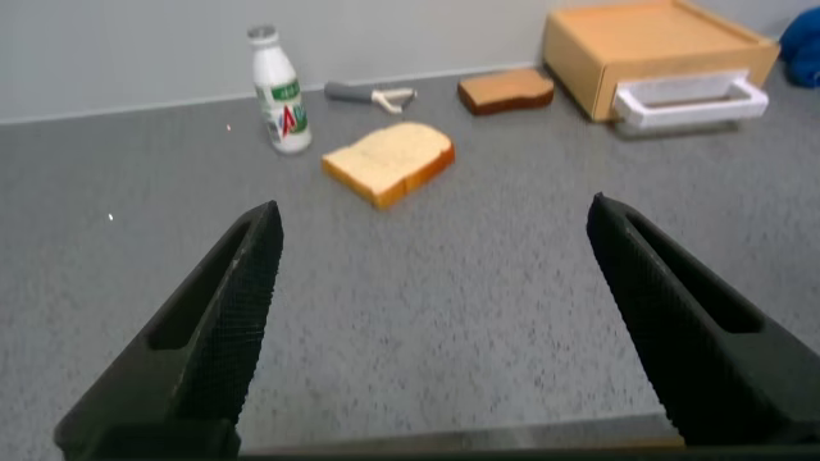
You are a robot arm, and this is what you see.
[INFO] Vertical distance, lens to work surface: 0.27 m
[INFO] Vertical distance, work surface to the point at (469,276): 0.00 m
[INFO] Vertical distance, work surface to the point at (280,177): 0.00 m
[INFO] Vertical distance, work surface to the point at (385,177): 0.02 m
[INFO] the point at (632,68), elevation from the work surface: 0.07 m
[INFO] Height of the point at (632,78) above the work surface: 0.06 m
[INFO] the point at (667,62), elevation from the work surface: 0.07 m
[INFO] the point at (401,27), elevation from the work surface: 0.08 m
